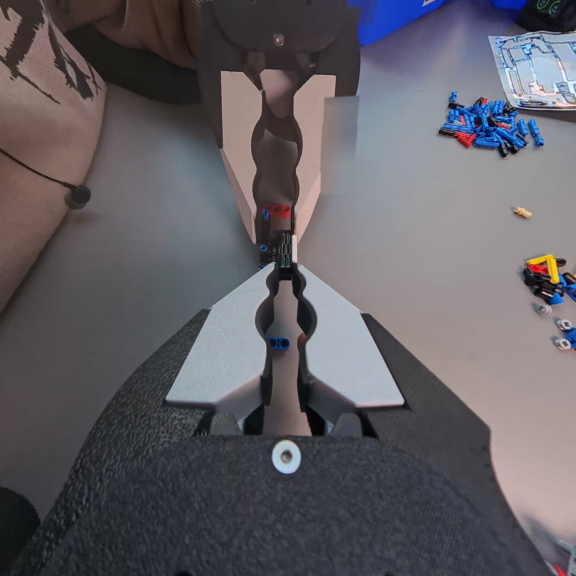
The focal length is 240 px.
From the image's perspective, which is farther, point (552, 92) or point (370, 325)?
point (552, 92)

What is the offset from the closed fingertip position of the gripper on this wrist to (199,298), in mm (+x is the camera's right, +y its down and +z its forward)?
(-66, 23, 27)

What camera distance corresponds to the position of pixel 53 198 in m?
0.183

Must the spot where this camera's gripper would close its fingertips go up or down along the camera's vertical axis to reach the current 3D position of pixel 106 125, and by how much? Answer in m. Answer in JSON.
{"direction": "up", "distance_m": 0.146}

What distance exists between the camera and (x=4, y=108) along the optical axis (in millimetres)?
153

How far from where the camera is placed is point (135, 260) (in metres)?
0.189

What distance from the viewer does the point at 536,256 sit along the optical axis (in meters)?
0.207

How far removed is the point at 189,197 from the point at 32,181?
103mm

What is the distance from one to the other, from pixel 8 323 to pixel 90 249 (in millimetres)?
70

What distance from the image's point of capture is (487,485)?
0.160ft

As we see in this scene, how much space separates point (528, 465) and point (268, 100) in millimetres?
295

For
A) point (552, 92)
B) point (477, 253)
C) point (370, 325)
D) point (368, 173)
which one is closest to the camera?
point (370, 325)

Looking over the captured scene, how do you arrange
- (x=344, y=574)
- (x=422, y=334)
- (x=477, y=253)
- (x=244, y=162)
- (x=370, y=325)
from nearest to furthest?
(x=344, y=574) < (x=370, y=325) < (x=244, y=162) < (x=422, y=334) < (x=477, y=253)

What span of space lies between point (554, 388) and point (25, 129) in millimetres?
404

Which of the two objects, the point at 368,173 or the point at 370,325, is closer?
the point at 370,325

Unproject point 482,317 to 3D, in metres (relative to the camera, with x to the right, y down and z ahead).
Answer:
(0.149, 0.023, 0.184)

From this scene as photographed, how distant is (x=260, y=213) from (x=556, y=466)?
0.808ft

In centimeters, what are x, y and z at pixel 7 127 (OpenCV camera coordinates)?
(-18.0, -10.3, 15.5)

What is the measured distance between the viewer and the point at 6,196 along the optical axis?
0.517ft

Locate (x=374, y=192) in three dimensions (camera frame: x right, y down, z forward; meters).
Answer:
(0.081, -0.090, 0.226)

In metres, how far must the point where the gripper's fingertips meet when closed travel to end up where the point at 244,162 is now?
0.071

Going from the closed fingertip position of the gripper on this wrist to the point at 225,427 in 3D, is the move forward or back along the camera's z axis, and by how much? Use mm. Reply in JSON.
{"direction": "back", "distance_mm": 95}

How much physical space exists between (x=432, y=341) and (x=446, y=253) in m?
0.079

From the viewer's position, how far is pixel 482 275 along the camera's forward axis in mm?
198

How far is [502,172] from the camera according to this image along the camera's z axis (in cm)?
24.3

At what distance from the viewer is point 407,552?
38 millimetres

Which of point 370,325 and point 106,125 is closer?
point 370,325
